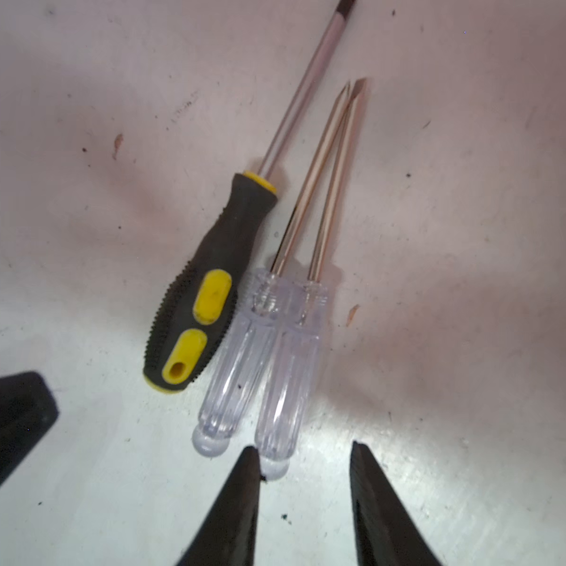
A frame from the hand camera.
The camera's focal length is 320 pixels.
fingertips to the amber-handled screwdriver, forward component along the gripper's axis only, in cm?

Approx. 3.5 cm

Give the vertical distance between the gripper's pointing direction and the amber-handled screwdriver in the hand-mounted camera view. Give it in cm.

2.6 cm up

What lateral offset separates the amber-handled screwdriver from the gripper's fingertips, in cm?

3.7 cm left

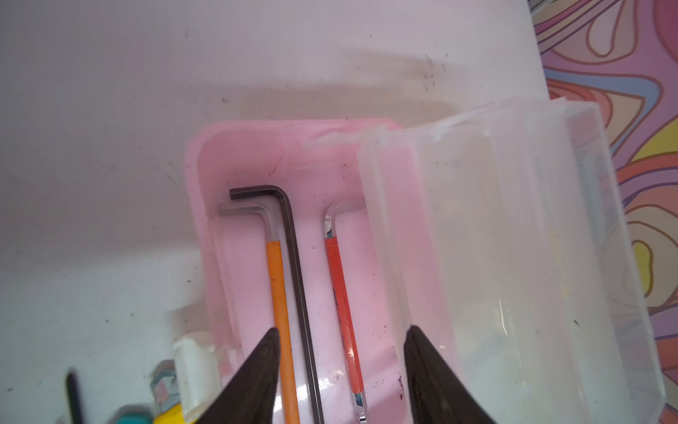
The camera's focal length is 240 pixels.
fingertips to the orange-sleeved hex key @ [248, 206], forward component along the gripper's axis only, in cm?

Approx. 11.4 cm

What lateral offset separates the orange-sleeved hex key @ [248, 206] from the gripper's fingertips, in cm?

7.4 cm left

